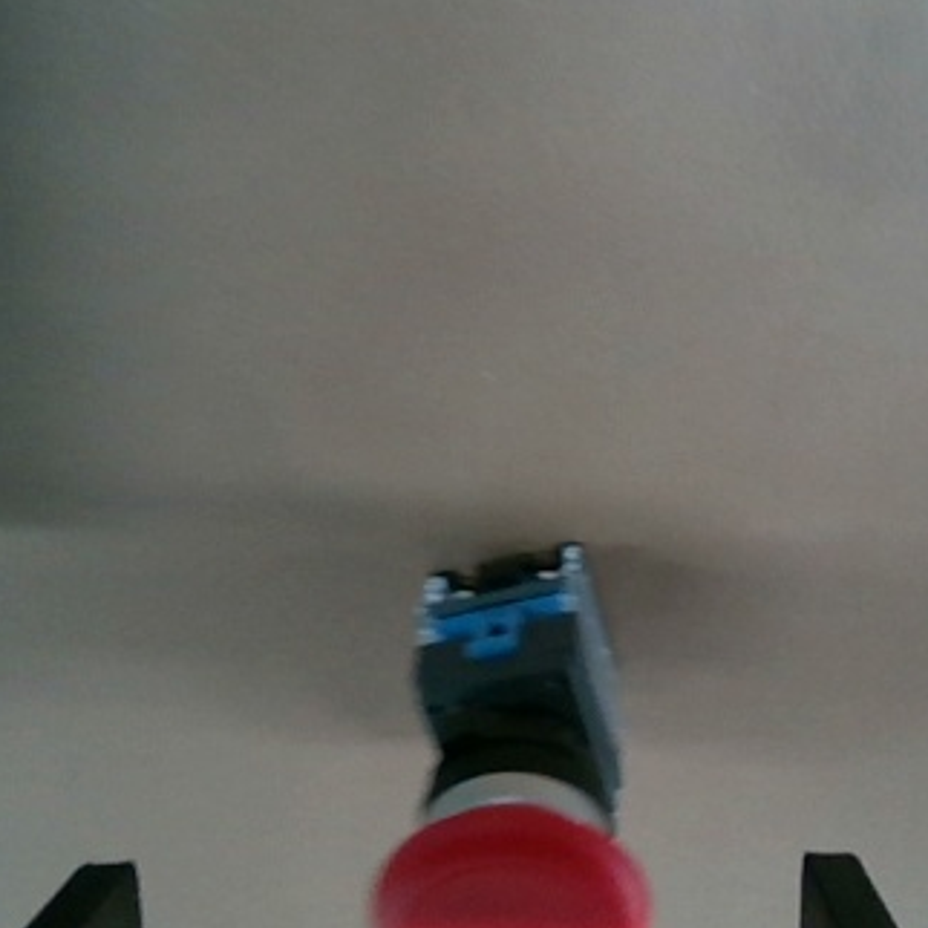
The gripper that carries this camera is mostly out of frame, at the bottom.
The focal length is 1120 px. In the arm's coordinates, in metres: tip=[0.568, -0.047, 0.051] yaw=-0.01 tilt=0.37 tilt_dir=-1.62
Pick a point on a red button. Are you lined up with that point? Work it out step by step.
Red button: at (511, 909)
Spot straight below the gripper: (477, 884)
Offset right in the image ≈ 0.006 m
Offset up in the image ≈ 0.007 m (measured parallel to the ground, though from here the point appears below the landing spot)
Image right, in the arm's axes = (cos(yaw), sin(yaw)) = (cos(-0.01), sin(-0.01)) = (1.000, -0.010)
Image up, in the arm's axes = (-sin(yaw), cos(yaw)) = (0.010, 1.000)
Move = offset right * image right + offset up * image up = 0.006 * (1.000, -0.010) + 0.007 * (0.010, 1.000) = (0.006, 0.007) m
Goal = tip + move = (0.568, -0.047) + (0.006, 0.007) = (0.574, -0.040) m
Length of the move = sqrt(0.006^2 + 0.007^2) = 0.009 m
Lined up (within 0.02 m)? 0.009 < 0.02, so yes
